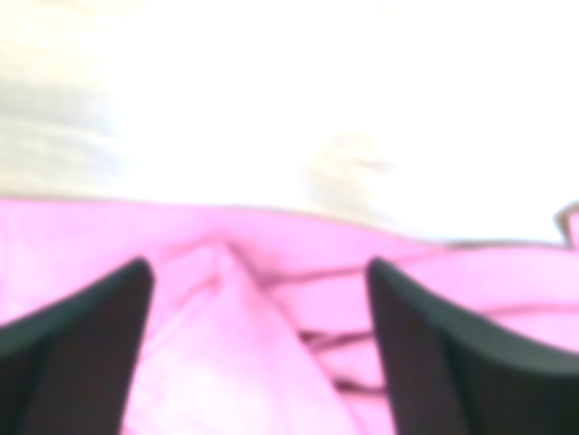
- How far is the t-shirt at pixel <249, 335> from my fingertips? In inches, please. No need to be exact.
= 4
